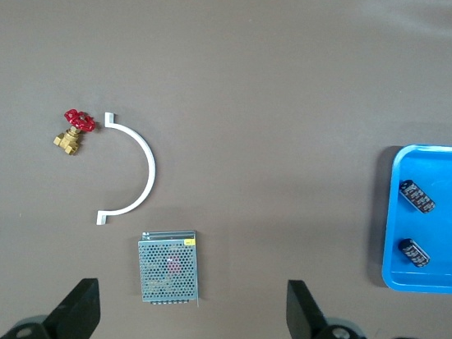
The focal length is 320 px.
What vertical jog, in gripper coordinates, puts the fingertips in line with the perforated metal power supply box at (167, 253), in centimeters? Down: 10.4 centimeters
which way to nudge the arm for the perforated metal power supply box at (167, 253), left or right Left
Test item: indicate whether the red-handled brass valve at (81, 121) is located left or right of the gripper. Left
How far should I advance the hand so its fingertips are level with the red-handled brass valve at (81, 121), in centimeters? 37.8 centimeters
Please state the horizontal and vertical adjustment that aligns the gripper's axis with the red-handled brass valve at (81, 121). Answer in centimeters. Left: 21.0 centimeters and up: 12.1 centimeters
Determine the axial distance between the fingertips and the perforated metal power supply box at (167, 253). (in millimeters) 378 millimeters
